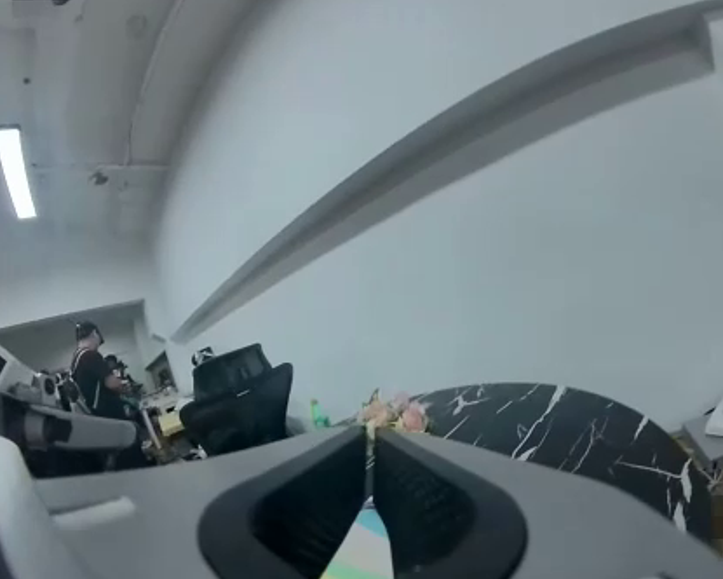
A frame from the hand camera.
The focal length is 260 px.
### Range to the point at x=293, y=154?
Maybe 109 cm.

### Is it the point at x=335, y=274 or the point at x=194, y=161 that's closer to the camera?
I'd say the point at x=335, y=274.

### Which one is deeper in the image, the point at x=197, y=243 or the point at x=324, y=208?
The point at x=197, y=243 is further away.

